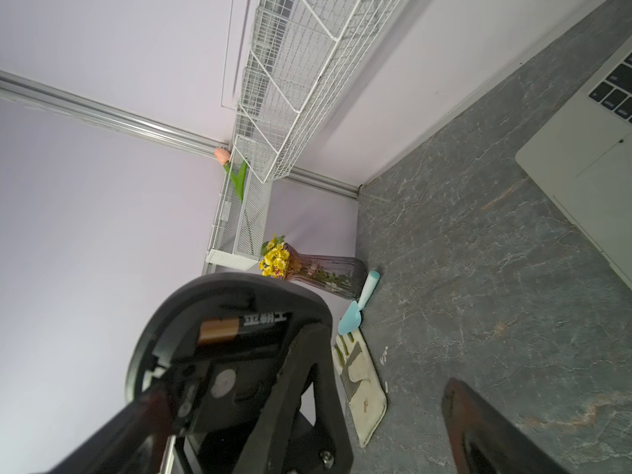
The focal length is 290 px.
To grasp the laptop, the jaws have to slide right.
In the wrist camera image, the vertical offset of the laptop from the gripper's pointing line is 2.5 cm up.
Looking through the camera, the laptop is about 29.8 cm away.
